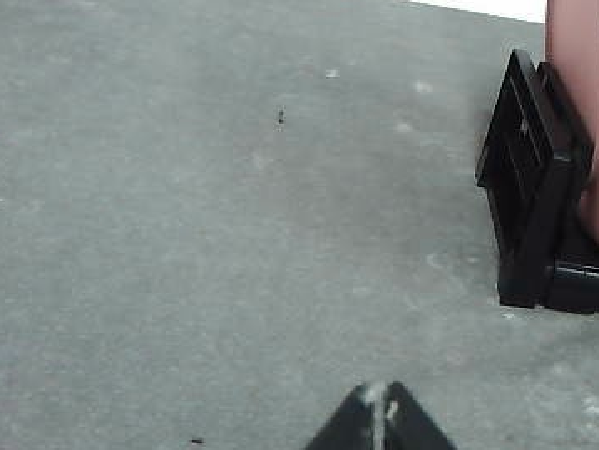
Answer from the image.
> What is the distance between the camera and the spot at (430, 246) (centimeters)? Roughly is fine. Say it as you would aloud.
thirty-seven centimetres
> Compute the norm of the vector from the spot at (240, 35) to the spot at (549, 410). Measure in centimeters. Roughly is fine. Say it as you would aloud.
thirty-eight centimetres
> How far would I have to move to get from the spot at (430, 246) to the spot at (37, 333) in a straight line (centimeters)? Roughly is fine. Say it as you would aloud.
eighteen centimetres
> What's the range from the camera to the spot at (183, 315) (centimeters)? Roughly is fine. Say it as you would aloud.
thirty-one centimetres
> Depth to the spot at (37, 333), please. Measure in centimeters. Roughly is fine. Say it as you would aloud.
twenty-nine centimetres
> Of the two, the spot at (163, 104) and the spot at (240, 35), which one is farther back?
the spot at (240, 35)
> how far apart the spot at (183, 315) and the spot at (163, 104)
Measure in centimeters. Roughly is fine. Say it as you would aloud.
nineteen centimetres
